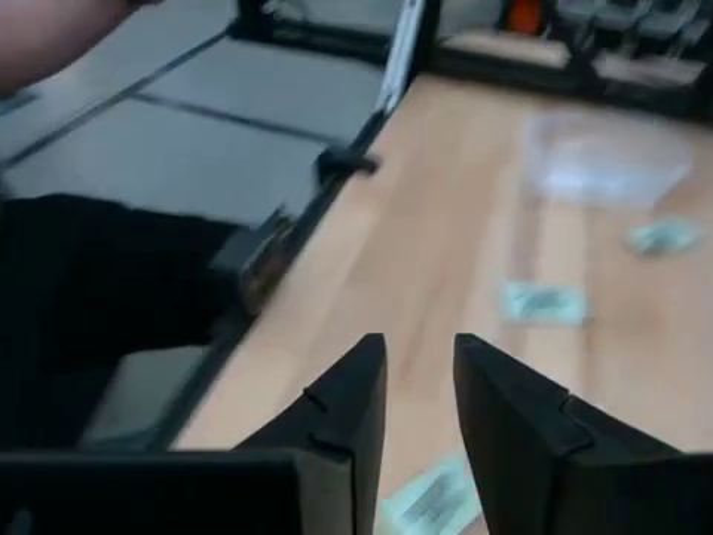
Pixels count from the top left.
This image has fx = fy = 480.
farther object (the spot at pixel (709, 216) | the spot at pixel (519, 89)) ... spot at pixel (519, 89)
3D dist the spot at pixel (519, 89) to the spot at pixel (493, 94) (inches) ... 1.3
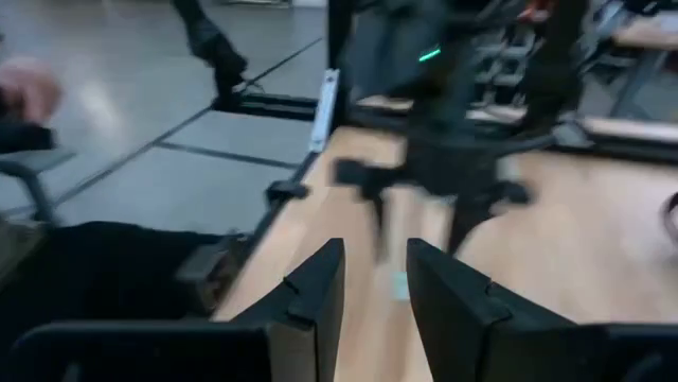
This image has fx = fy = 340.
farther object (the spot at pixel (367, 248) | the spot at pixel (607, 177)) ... spot at pixel (607, 177)
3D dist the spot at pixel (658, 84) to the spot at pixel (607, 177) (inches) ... 144.9
